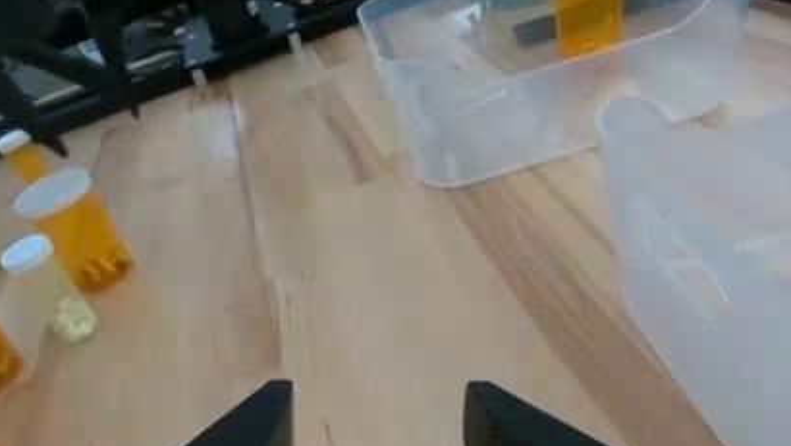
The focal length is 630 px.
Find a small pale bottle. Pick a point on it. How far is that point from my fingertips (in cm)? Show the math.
Where the fingertips would meet: pixel (388, 404), depth ≈ 10.9 cm
Small pale bottle: pixel (54, 304), depth ≈ 34.4 cm
Forward = object depth - fingertip depth = 34.4 - 10.9 = 23.5 cm
Right of the fingertips ≈ -16.1 cm
Down from the fingertips ≈ -1.5 cm
Straight-line distance = √(forward² + right² + down²) = √(23.5² + (-16.1)² + (-1.5)²) = 28.5 cm
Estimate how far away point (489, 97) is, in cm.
32.7
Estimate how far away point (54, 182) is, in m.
0.365
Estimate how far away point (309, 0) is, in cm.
69.3
